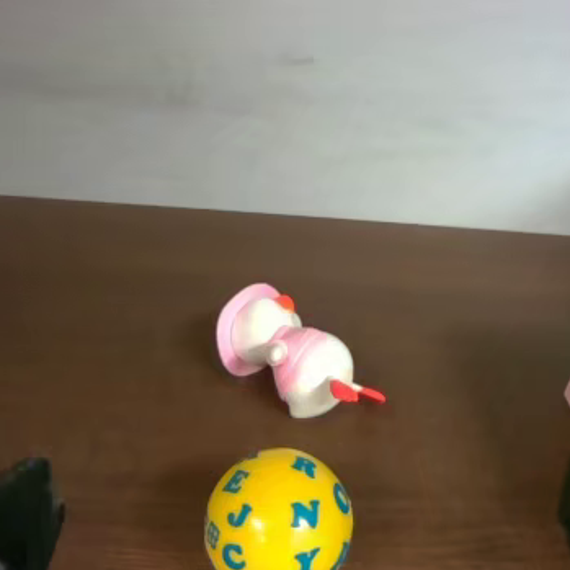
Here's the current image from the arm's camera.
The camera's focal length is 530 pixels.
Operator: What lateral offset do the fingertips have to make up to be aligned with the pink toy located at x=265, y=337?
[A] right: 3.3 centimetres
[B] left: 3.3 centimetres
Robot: [B]
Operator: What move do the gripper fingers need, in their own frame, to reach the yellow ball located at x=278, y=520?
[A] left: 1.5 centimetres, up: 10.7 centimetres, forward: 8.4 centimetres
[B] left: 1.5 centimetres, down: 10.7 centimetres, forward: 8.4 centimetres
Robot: [B]
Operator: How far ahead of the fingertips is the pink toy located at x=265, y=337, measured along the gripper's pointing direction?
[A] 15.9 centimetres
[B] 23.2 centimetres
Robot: [B]
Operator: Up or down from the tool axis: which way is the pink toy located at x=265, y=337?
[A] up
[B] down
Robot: [B]
